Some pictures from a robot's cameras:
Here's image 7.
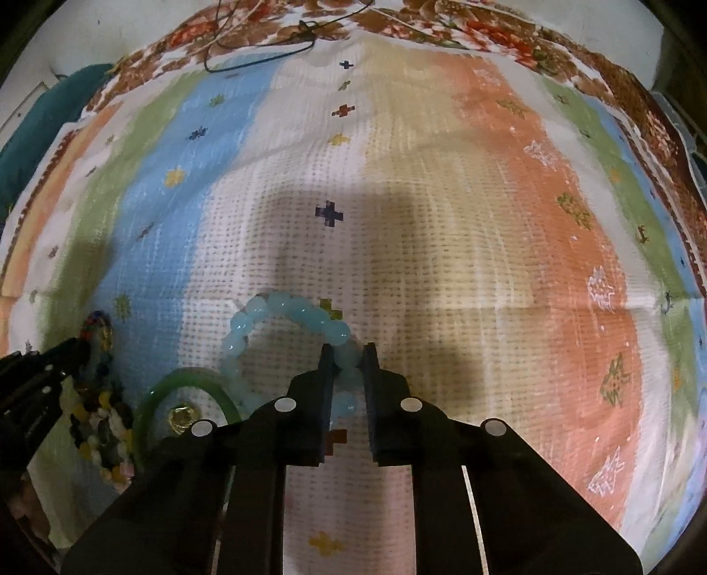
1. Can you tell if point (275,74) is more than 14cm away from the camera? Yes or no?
Yes
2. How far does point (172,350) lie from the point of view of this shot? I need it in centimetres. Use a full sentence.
Seen from the camera, point (172,350) lies at a depth of 12.2cm.
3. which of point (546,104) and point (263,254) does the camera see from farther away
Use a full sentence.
Comparing how far point (546,104) and point (263,254) are from the camera, the farther is point (546,104).
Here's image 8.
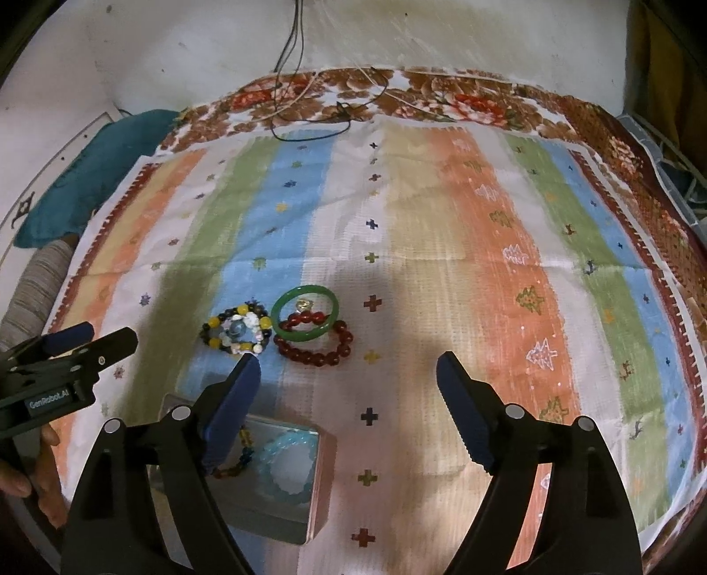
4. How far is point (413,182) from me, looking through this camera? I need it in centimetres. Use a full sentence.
By my estimate, point (413,182) is 39.5cm from the camera.
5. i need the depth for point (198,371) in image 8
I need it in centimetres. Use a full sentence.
The distance from the camera to point (198,371) in image 8 is 25.4cm.
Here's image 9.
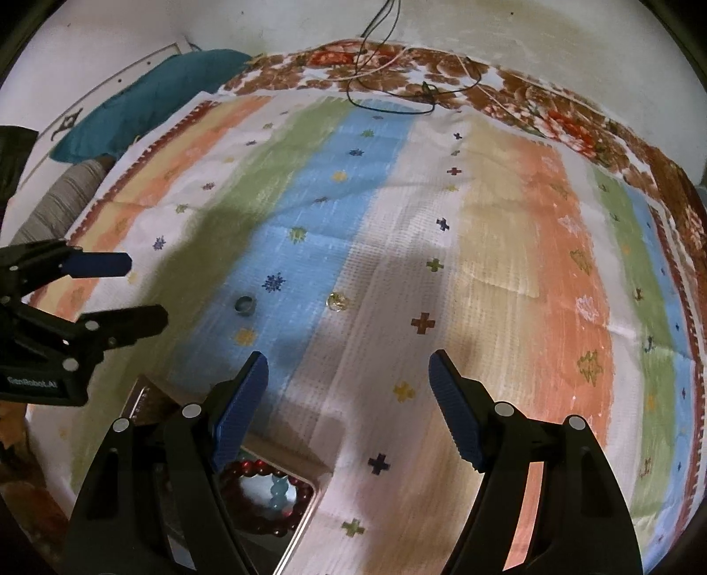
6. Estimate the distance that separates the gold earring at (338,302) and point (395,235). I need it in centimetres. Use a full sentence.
Taking depth into account, the gold earring at (338,302) and point (395,235) are 9.0cm apart.
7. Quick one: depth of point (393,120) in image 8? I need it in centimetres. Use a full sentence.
By my estimate, point (393,120) in image 8 is 52.6cm from the camera.
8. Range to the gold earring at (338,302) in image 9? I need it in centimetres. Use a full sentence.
The z-distance from the camera to the gold earring at (338,302) in image 9 is 23.3cm.
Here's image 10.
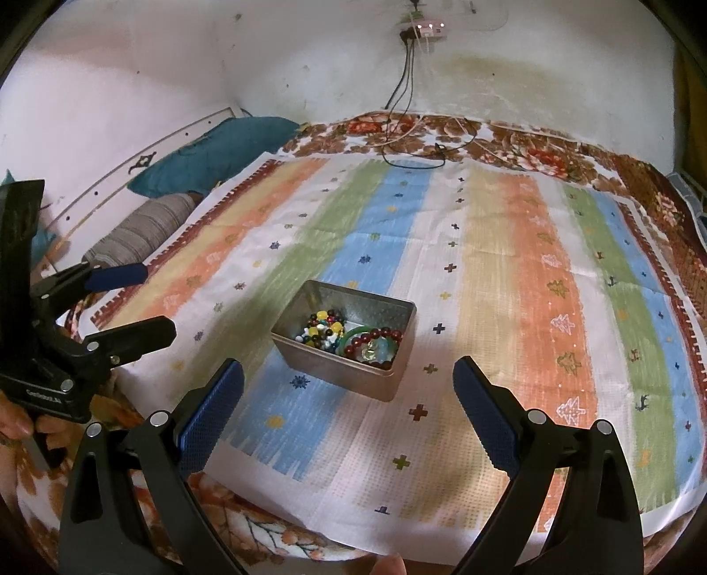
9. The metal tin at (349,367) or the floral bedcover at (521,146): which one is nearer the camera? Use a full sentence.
In this photo, of the metal tin at (349,367) and the floral bedcover at (521,146), the one closer to the camera is the metal tin.
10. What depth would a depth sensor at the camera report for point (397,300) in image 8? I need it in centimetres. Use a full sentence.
The z-distance from the camera to point (397,300) in image 8 is 28.0cm.
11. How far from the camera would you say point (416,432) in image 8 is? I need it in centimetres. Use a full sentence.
The z-distance from the camera to point (416,432) in image 8 is 20.6cm.
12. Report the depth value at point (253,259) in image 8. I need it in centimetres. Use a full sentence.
Point (253,259) in image 8 sits 33.3cm from the camera.
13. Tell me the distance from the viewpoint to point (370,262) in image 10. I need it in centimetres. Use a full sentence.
Along the camera's viewing axis, point (370,262) in image 10 is 44.1cm out.
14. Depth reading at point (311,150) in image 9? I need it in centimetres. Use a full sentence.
From where the picture was taken, point (311,150) in image 9 is about 36.2cm away.
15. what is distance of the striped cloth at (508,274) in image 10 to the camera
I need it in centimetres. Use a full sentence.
By my estimate, the striped cloth at (508,274) in image 10 is 37.4cm from the camera.
